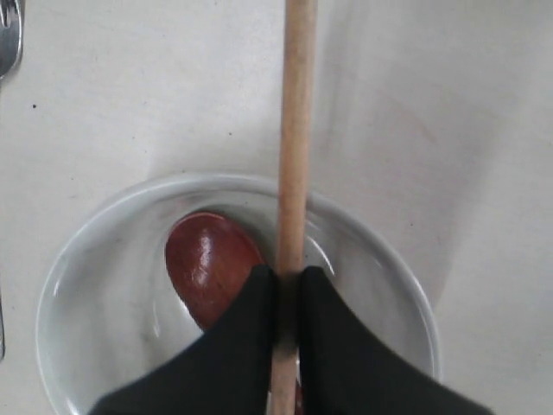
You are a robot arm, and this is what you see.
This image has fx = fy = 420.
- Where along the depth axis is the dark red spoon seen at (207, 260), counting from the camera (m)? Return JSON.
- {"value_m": 0.158}
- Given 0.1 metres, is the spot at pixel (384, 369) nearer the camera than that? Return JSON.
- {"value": true}
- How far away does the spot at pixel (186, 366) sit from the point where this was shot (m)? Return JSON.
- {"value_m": 0.067}
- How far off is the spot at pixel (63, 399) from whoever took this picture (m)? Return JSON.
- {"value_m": 0.146}
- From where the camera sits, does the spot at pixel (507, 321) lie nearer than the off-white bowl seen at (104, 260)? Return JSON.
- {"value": false}
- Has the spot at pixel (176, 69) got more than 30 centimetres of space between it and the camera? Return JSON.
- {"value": false}
